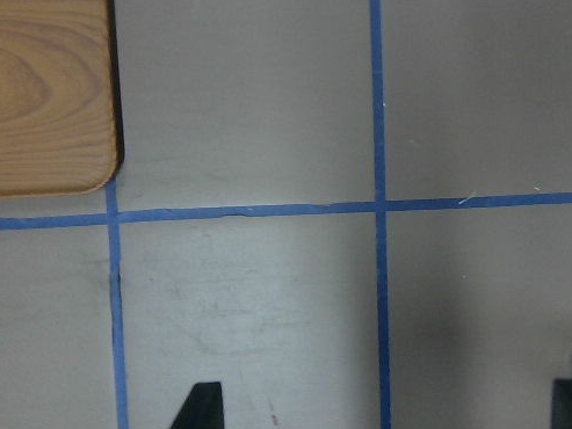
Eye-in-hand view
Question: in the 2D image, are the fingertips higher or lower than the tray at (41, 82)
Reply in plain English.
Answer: The fingertips are lower in the 2D image.

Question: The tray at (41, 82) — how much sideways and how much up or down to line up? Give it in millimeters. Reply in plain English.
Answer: Correction is 278 millimeters to the left and 127 millimeters up.

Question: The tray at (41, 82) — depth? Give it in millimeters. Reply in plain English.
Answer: I'd say 472 millimeters.

